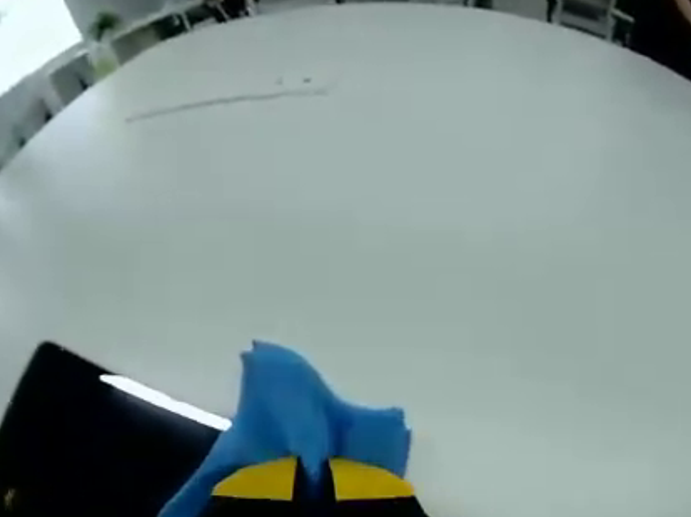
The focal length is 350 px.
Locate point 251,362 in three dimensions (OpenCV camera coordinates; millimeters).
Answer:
(-35, 39, 124)

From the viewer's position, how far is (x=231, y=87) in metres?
0.391

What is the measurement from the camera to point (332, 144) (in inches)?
10.53

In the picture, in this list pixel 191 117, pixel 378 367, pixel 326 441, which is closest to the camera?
pixel 326 441

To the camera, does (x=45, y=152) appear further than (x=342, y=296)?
Yes

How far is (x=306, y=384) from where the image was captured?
11.6 cm

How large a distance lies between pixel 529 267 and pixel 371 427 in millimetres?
129

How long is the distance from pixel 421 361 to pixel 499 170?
0.157 metres

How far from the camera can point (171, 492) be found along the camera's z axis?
0.111 metres

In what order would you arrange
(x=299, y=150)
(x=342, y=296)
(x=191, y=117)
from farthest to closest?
(x=191, y=117) > (x=299, y=150) > (x=342, y=296)

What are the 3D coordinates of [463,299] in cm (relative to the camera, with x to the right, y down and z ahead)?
(5.9, 1.9, 16.9)

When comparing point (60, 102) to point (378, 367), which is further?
point (60, 102)

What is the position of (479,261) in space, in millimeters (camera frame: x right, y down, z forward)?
(73, 0, 183)

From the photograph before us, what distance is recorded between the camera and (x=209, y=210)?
0.763 ft

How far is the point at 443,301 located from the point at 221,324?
113mm

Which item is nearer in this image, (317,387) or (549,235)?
(317,387)

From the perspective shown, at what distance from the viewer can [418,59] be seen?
1.288 ft

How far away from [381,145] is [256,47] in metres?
0.418

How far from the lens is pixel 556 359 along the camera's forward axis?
143 mm

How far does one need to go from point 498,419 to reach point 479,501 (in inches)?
1.41

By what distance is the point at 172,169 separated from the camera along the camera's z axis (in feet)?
0.918

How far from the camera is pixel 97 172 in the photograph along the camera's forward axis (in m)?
0.314

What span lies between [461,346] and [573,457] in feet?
0.252
